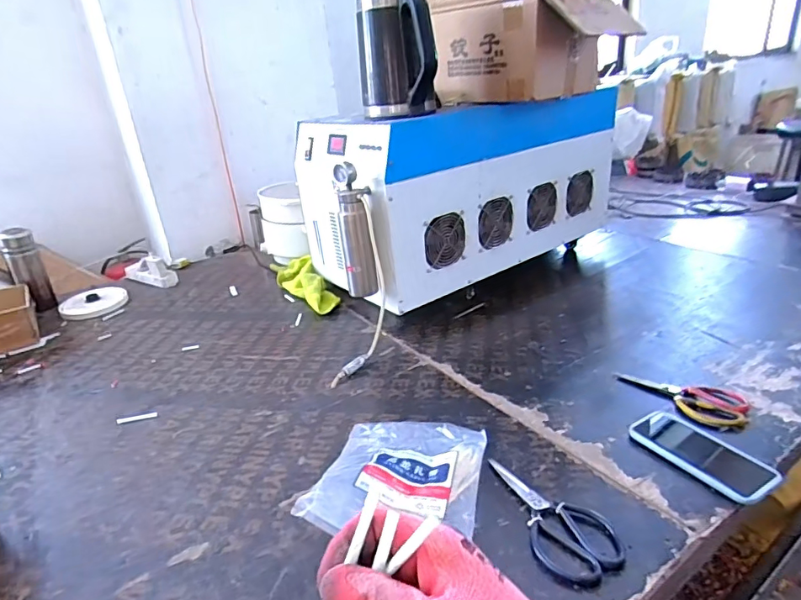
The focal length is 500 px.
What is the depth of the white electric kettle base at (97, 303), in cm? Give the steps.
Edge pixels: (59, 313), (127, 293)
Actual size ≈ 19.1 cm
Size in pixels = √((127 - 59)² + (313 - 293)²) = 71 px
Depth = focal length · actual size / size in pixels = 500 · 19.1 / 71 = 134.5 cm
